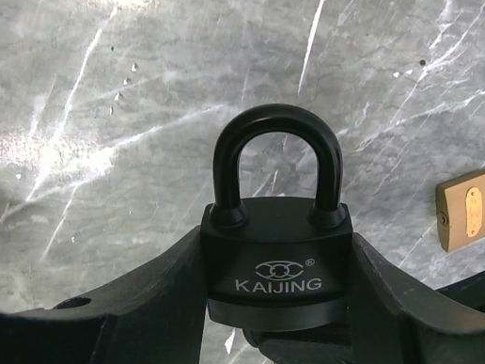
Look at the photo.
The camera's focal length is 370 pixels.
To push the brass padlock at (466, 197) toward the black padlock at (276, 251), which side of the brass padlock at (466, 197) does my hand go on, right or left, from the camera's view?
right

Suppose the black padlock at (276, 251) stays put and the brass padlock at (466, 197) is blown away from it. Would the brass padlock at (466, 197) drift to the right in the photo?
yes

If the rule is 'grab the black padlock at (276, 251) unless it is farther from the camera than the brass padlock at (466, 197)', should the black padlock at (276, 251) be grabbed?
yes

